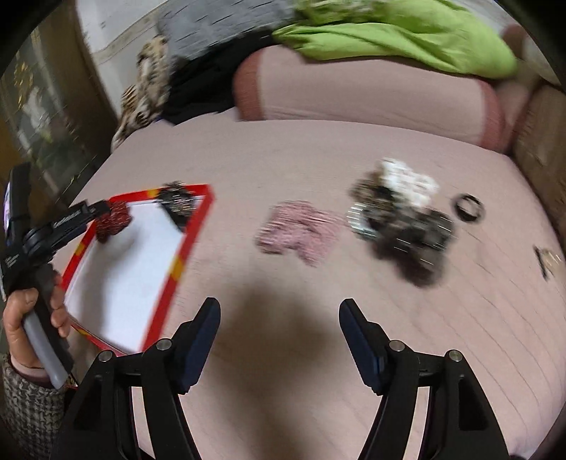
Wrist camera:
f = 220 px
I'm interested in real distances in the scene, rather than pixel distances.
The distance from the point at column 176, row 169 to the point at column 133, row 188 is 11.8 cm.
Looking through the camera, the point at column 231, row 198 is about 32.6 cm away.
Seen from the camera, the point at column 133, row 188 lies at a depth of 40.9 cm.
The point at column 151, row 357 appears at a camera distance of 6.4 cm.
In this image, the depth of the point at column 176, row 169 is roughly 41.6 cm.
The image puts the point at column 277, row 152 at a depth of 38.8 cm.
